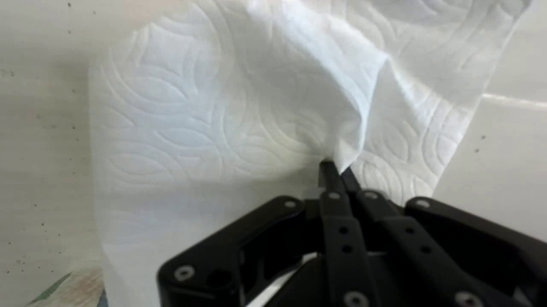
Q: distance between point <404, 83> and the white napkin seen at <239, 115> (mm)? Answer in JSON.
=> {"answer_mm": 80}
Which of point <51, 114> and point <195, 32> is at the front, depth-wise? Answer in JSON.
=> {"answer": "point <195, 32>"}
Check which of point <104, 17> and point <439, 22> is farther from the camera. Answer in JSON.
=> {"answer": "point <104, 17>"}
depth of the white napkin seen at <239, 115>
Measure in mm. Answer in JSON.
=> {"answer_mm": 159}
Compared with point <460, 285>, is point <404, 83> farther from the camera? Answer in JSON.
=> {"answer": true}
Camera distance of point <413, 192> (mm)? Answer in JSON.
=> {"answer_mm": 167}
